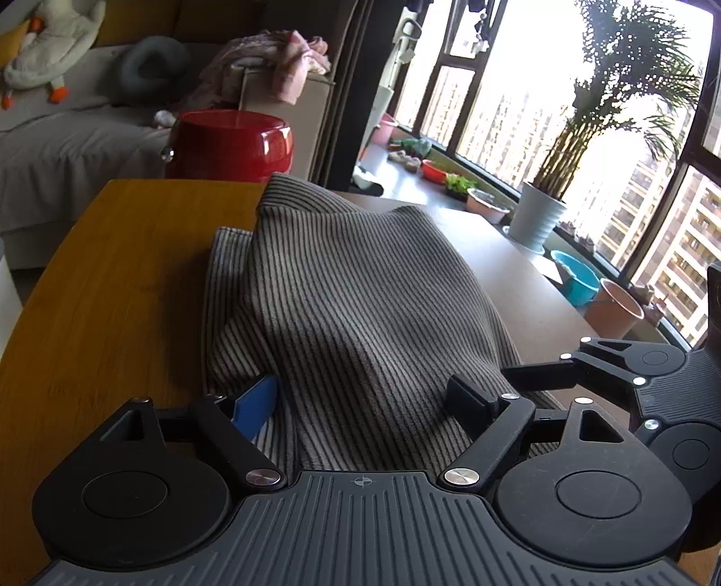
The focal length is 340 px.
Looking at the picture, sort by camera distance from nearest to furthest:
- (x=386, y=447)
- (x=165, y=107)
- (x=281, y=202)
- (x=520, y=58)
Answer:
(x=386, y=447) → (x=281, y=202) → (x=165, y=107) → (x=520, y=58)

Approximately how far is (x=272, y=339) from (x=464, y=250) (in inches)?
11.50

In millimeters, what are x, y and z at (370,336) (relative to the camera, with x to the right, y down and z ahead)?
(5, 20, 174)

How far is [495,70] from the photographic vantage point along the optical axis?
2300 millimetres

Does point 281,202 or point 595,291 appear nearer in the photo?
point 281,202

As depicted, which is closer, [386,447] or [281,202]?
[386,447]

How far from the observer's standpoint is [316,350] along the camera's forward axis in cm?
16.0

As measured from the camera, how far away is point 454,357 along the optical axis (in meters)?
0.18

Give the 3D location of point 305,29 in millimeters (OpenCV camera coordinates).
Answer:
(-215, -1034, 986)

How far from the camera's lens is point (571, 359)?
179 mm

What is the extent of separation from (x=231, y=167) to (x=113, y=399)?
0.49m

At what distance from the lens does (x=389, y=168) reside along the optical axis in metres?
2.69

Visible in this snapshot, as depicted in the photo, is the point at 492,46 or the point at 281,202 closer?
the point at 281,202

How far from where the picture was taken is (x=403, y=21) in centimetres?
138.9

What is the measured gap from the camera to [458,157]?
284.0 cm

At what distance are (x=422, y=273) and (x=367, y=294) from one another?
5.0 centimetres

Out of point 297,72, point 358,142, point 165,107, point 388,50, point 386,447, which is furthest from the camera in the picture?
point 358,142

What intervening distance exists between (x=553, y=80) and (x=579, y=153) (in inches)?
33.60

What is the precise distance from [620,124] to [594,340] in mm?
2007

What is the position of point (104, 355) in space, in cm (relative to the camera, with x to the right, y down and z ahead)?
(-14.6, 3.3, 15.0)

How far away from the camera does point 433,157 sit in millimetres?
2991

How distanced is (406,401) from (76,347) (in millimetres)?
189

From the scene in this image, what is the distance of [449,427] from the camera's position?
14.1 centimetres
